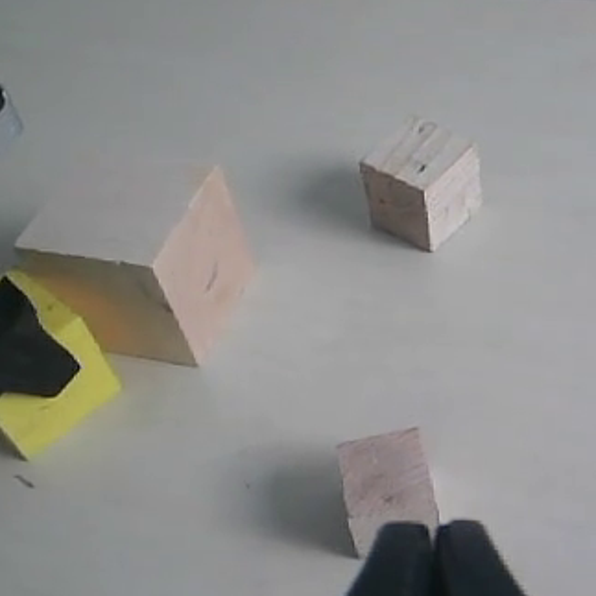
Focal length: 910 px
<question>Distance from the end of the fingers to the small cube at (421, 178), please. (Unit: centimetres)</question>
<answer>40.3</answer>
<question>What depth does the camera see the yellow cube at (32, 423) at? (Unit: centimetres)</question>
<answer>46.0</answer>
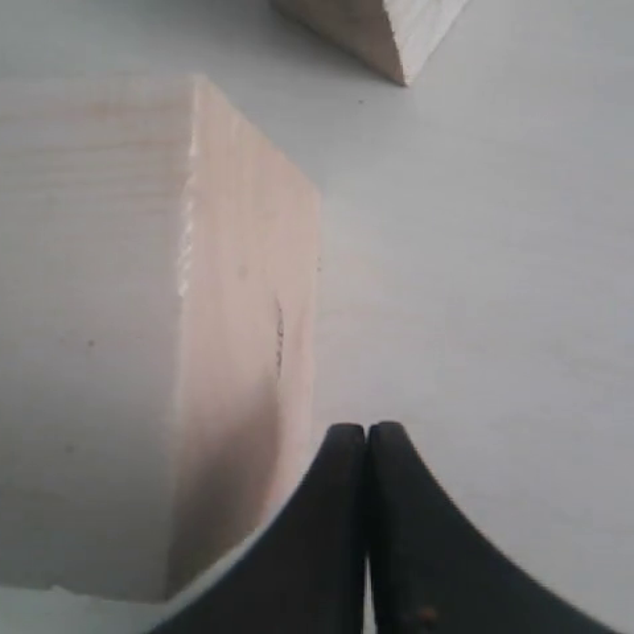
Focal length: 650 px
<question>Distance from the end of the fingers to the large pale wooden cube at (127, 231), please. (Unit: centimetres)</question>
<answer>6.1</answer>
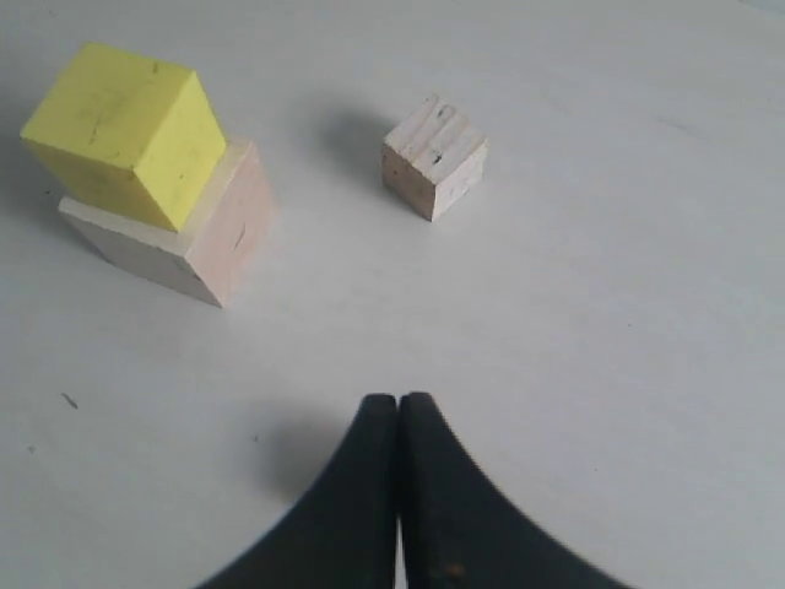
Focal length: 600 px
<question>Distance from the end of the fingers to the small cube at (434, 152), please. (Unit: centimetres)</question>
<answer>27.8</answer>
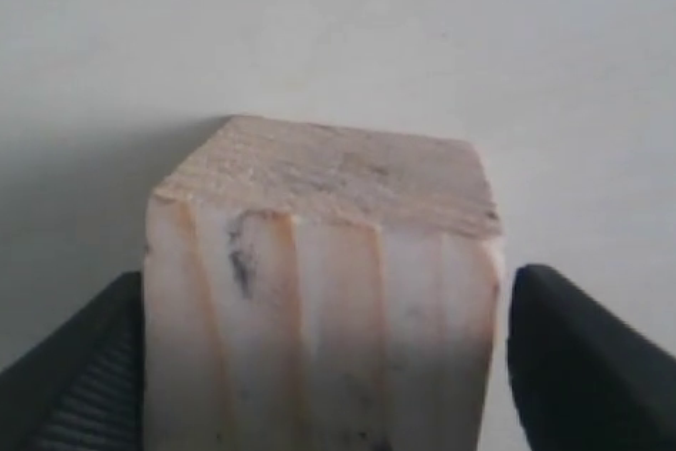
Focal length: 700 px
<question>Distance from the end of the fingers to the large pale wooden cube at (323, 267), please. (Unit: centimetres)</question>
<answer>2.9</answer>
